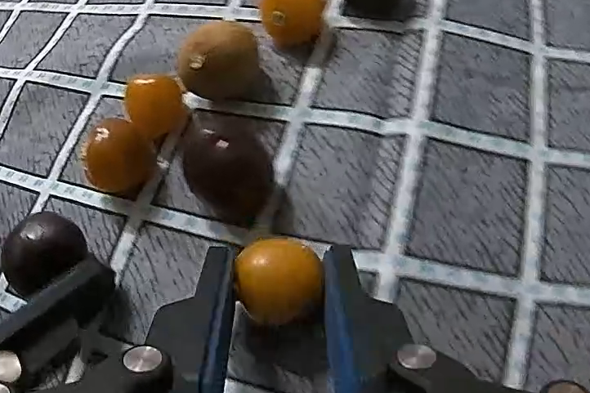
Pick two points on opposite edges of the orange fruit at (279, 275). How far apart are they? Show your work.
Actual size: about 2.1 cm
Edges: (279, 237), (279, 327)
Apparent size = 327 - 237 = 90 px
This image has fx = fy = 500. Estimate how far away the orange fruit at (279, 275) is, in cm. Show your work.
Distance from the camera = focal length * actual size / apparent size = 500 * 2.1 / 90 = 11.7 cm
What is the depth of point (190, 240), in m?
0.142
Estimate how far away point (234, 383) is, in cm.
11.7
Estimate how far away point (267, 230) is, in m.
0.140
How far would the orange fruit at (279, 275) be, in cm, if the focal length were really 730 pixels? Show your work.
Distance from the camera = focal length * actual size / apparent size = 730 * 2.1 / 90 = 17.0 cm
